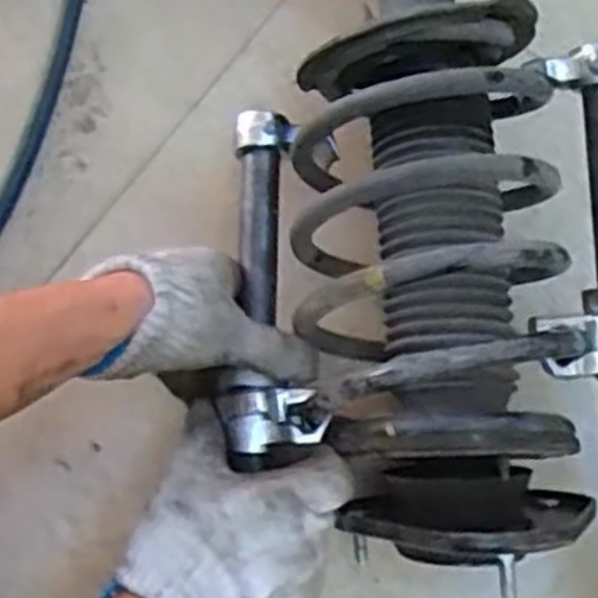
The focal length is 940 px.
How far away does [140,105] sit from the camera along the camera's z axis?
67.5 centimetres

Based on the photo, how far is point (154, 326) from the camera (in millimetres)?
472

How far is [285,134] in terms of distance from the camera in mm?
590

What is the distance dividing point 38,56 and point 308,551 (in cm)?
41.8

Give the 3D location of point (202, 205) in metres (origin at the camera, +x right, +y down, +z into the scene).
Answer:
(-0.068, -0.067, 0.654)

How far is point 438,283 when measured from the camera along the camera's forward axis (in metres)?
0.55

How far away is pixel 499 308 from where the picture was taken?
56.0cm

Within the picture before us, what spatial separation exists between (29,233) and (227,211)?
140mm

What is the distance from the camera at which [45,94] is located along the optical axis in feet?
2.23

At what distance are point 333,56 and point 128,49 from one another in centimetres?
20.2

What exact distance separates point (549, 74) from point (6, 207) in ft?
1.23

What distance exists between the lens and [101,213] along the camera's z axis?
0.65 meters

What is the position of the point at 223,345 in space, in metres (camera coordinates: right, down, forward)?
(-0.041, 0.023, 0.504)

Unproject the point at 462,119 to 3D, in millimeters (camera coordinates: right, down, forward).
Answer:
(97, -109, 562)

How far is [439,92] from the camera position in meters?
0.52

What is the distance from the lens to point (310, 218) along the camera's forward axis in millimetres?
531

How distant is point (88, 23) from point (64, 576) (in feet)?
1.28
